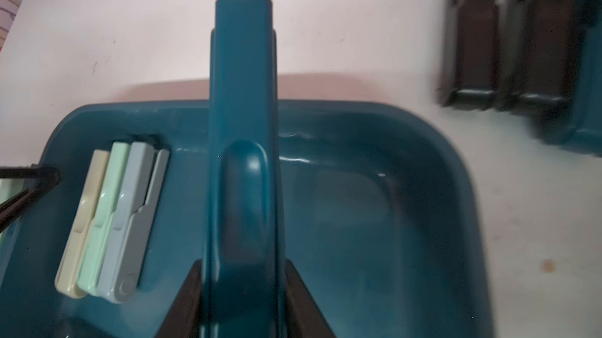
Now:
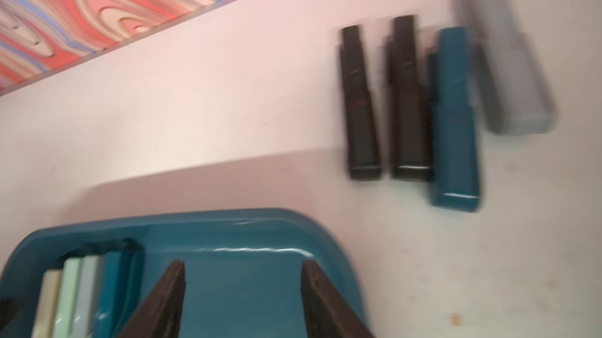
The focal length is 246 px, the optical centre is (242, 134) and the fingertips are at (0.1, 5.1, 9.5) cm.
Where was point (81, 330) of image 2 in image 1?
[125, 208]
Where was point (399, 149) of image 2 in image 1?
[528, 74]
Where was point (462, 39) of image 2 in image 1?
out of view
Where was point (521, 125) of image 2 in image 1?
out of view
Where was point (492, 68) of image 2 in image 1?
out of view
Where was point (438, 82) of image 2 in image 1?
[599, 2]
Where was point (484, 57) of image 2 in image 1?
out of view
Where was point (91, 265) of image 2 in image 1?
[140, 150]
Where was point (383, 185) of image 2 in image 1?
[484, 117]
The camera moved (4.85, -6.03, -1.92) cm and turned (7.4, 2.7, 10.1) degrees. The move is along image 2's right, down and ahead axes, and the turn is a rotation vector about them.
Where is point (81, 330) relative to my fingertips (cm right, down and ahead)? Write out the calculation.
Match in image 1: (125, 208)
Lens distortion: small, but non-square pixels can throw off triangulation
Depth by eye ≈ 23.7 cm
Right of the camera ≈ -15.6 cm
Down from the camera ≈ 17.7 cm
From the fingertips = (right, down, depth) - fingertips = (-15.6, 17.7, 23.7) - (0.1, 5.1, 9.5) = (-15.7, 12.6, 14.2) cm
Between the fingers? no
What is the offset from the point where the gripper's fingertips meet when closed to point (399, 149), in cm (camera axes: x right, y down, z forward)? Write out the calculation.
Match in image 1: (528, 74)
Lens distortion: small
Without the rotation = (528, 74) rotated by (-7.4, -2.7, -10.1) degrees = (483, 65)
Parallax in x = 483 - 399 = 84 px
Pixels from centre = 483 - 242 = 241 px
Depth = (focal length · move right - pixels from centre · move ahead) / parallax = (246 · 4.85 - 241 · (-1.92)) / 84 = (1193.1 - (-462.72)) / 84 = 1655.82 / 84 = 19.7 cm
Right of the camera = (x - centre x) · depth / focal length = (399 - 242) · 19.7 / 246 = 12.6 cm
Down from the camera = (y - centre y) · depth / focal length = (149 - 134) · 19.7 / 246 = 1.2 cm
From the fingertips = (right, down, depth) - fingertips = (12.6, 1.2, 19.7) - (0.1, 5.1, 9.5) = (12.5, -3.9, 10.2) cm
Between the fingers? no
